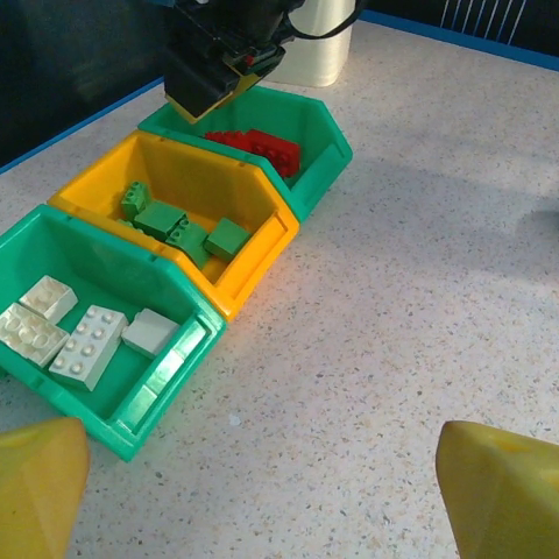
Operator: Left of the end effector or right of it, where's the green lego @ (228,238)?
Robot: It's left for the green lego @ (228,238).
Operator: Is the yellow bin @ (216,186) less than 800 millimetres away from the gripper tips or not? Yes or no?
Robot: yes
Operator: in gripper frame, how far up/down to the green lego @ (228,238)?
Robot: Shift 80 millimetres down.
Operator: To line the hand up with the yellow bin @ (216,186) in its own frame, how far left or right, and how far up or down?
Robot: Shift 42 millimetres left and 41 millimetres down.
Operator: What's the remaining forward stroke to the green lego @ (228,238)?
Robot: That'd be 313 millimetres.
